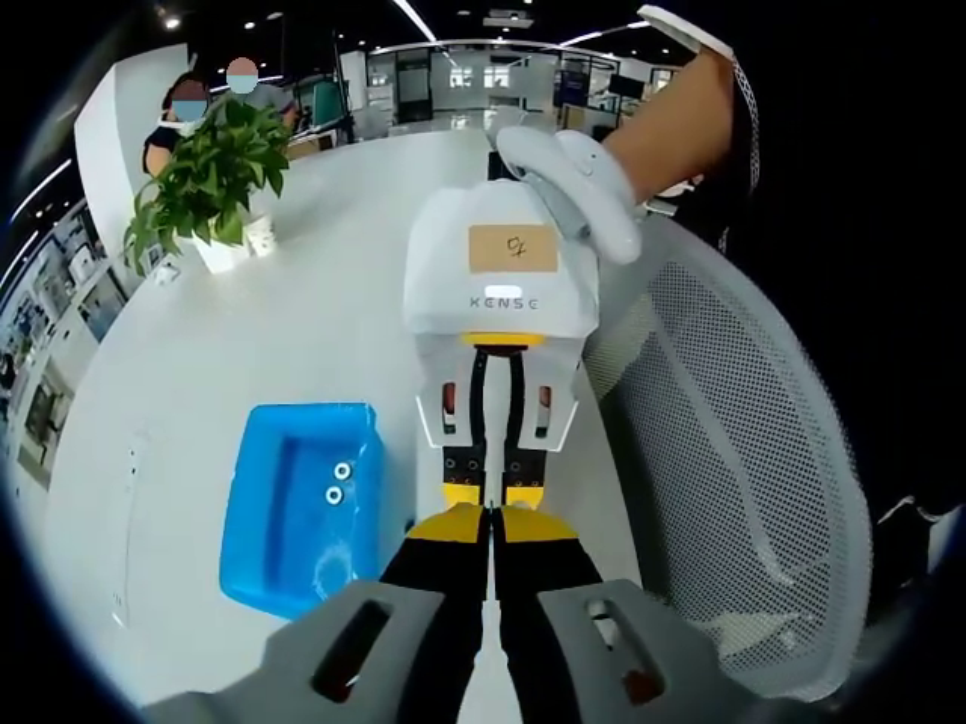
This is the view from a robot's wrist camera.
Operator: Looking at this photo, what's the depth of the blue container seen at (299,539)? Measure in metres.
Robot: about 0.196m
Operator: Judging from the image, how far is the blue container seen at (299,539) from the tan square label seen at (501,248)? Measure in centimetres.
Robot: about 26.0cm
